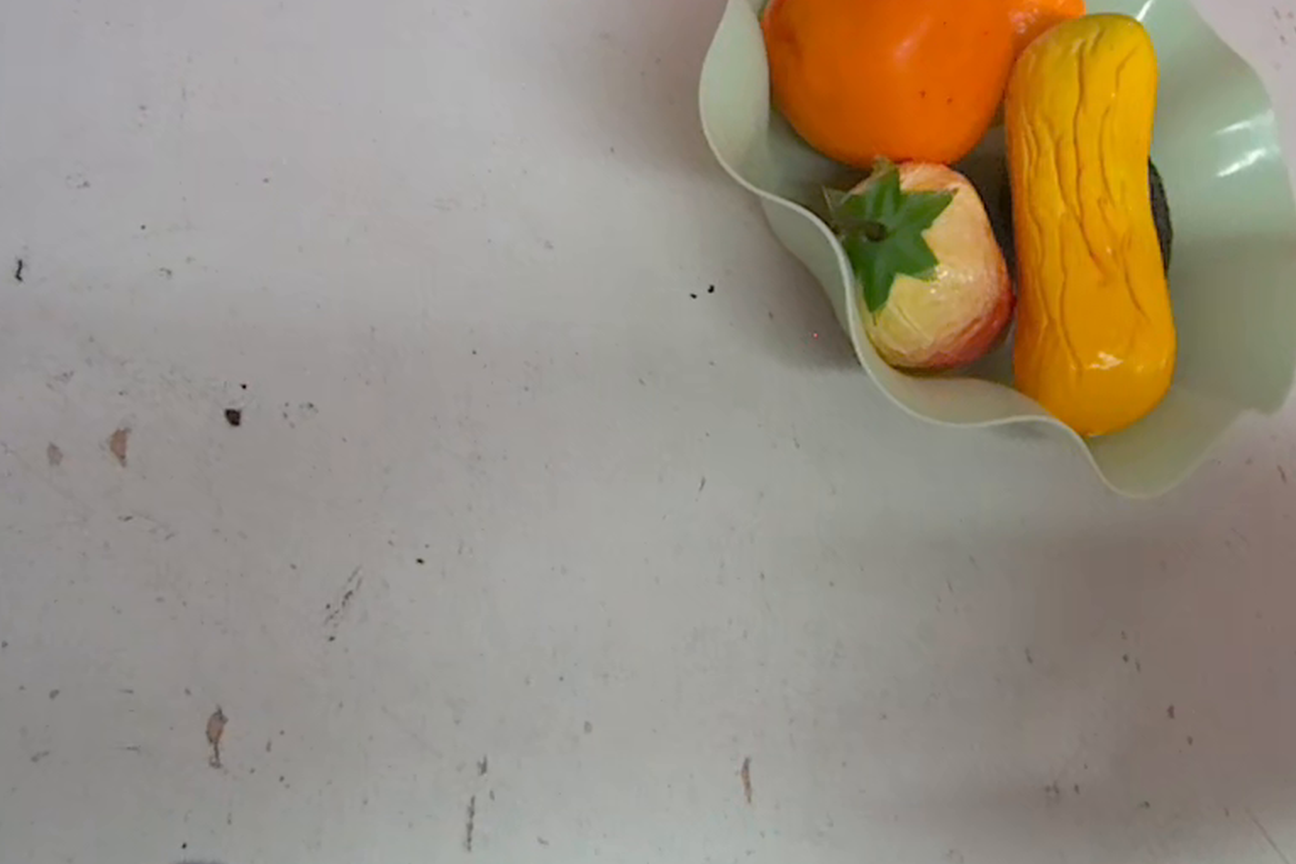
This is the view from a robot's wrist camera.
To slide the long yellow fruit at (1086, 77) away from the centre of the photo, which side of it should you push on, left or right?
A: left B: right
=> A
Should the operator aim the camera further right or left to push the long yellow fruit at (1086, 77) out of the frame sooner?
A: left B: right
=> A
